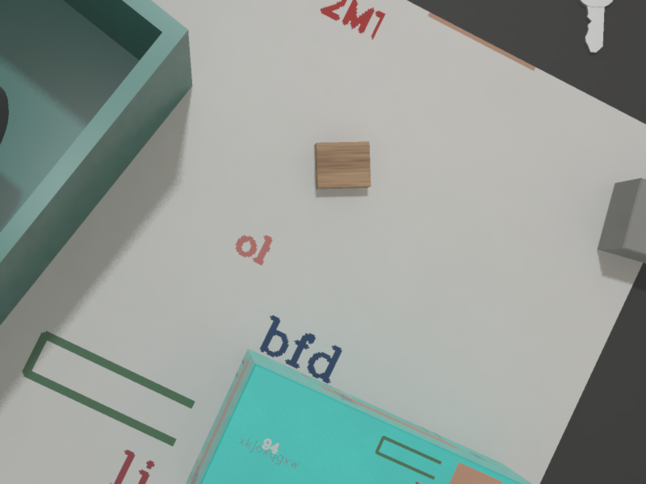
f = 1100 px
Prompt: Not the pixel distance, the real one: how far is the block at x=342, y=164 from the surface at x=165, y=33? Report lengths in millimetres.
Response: 137

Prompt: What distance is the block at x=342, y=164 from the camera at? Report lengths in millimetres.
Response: 490

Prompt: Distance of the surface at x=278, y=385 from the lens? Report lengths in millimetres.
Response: 422

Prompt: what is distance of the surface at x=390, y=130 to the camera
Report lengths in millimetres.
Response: 503

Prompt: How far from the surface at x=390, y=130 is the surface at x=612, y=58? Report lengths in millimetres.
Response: 112

